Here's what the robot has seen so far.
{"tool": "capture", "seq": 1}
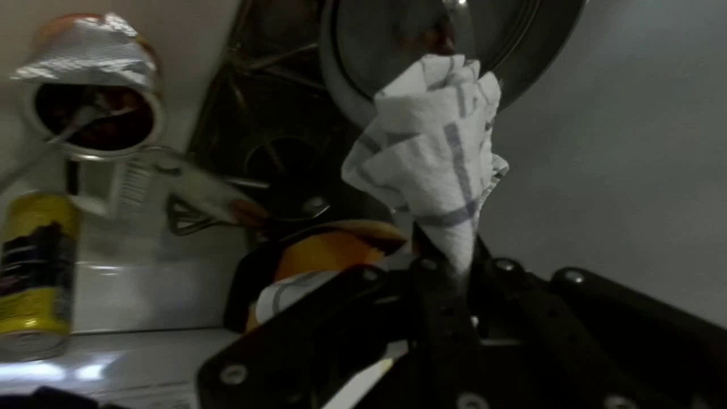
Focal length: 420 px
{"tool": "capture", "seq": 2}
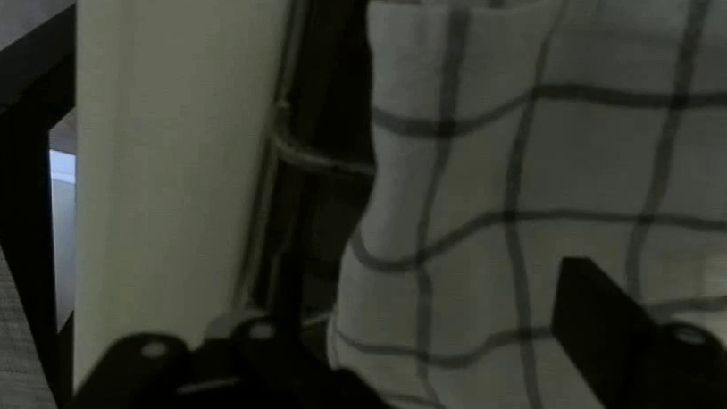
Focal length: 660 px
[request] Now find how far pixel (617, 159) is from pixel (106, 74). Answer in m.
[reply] 0.172 m
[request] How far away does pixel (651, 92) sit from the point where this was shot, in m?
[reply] 0.173 m
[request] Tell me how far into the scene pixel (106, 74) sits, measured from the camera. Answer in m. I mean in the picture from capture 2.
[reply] 0.232 m
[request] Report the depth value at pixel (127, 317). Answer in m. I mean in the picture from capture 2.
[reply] 0.295 m
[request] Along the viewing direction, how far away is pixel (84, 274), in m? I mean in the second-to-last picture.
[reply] 0.512 m
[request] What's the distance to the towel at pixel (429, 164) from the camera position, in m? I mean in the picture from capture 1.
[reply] 0.129 m
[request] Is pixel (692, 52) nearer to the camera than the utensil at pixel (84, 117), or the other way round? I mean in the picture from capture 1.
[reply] the utensil at pixel (84, 117)
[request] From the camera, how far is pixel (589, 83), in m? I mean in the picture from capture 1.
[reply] 0.466 m
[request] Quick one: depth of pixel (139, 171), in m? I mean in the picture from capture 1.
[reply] 0.368 m
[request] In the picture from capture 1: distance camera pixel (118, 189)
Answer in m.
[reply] 0.375 m
